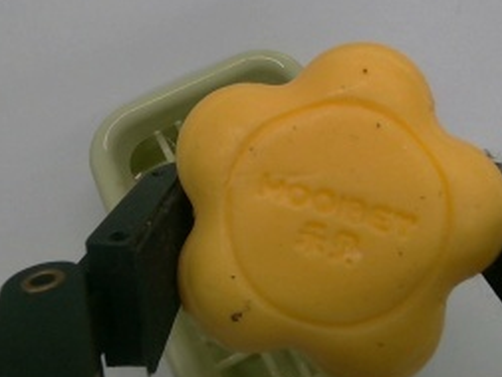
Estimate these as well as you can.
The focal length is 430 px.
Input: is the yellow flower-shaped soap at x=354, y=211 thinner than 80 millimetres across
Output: yes
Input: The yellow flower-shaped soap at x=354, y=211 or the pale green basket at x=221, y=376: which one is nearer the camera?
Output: the yellow flower-shaped soap
